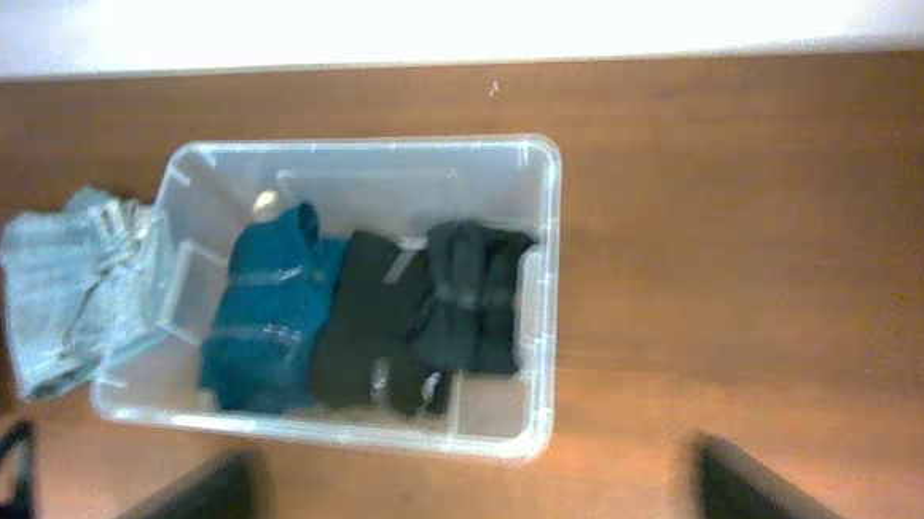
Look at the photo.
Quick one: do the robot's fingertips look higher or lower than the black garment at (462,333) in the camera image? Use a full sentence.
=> The robot's fingertips are lower in the camera image.
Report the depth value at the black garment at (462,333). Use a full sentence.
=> In camera coordinates, the black garment at (462,333) has a depth of 496 millimeters.
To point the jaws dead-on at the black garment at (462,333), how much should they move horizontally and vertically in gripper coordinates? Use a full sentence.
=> In the gripper frame, pointing the fingers straight at the black garment at (462,333) calls for a shift of 7 millimeters to the right and 177 millimeters down.
